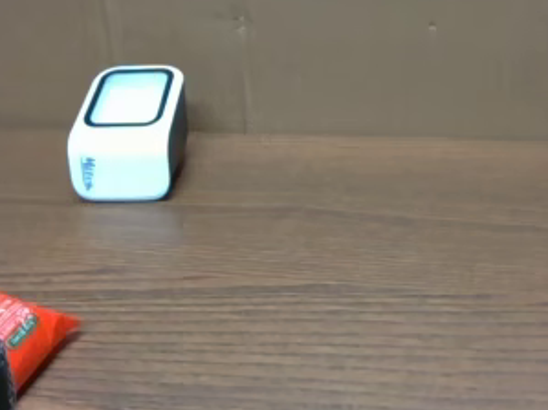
point (492, 4) compared to point (178, 37), nearer:
point (492, 4)
point (239, 365) compared to point (120, 180), nearer:
point (239, 365)
the scanner at (129, 134) compared to point (187, 0), nearer:
scanner at (129, 134)
point (110, 97) compared to point (217, 365), nearer:
point (217, 365)
distance between the scanner at (129, 134) and point (492, 4) (cm):
36.3
3D dist point (217, 365) to point (178, 37) (cm):
39.4
